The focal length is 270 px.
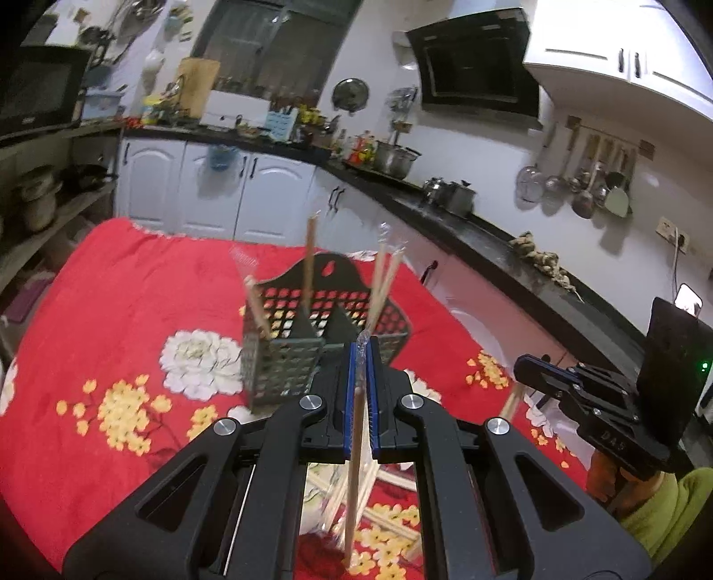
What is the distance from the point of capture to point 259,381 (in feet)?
0.808

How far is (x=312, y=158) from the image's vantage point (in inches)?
61.49

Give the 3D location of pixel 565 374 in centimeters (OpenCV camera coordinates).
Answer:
(14.9, 6.4, 14.5)

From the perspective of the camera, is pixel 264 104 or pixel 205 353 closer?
pixel 205 353

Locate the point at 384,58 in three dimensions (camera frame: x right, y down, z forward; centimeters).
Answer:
(24.6, -191.7, 175.1)

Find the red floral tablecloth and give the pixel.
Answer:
[112, 312]

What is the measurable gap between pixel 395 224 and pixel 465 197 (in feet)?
1.726

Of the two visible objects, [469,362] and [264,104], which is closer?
[469,362]

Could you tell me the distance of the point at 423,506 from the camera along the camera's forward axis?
0.050 meters

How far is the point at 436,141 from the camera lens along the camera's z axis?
1.490m

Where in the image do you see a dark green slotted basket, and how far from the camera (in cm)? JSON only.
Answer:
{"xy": [285, 357], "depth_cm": 24.3}

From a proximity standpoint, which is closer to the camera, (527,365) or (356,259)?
(527,365)

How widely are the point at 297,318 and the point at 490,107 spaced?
4.506 feet

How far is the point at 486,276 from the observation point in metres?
0.572

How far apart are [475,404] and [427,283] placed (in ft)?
1.389

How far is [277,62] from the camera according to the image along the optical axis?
159.2cm

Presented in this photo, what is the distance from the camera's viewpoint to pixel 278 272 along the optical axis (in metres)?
0.520

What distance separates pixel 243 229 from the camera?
1640 mm

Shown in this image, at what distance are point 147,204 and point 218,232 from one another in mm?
521
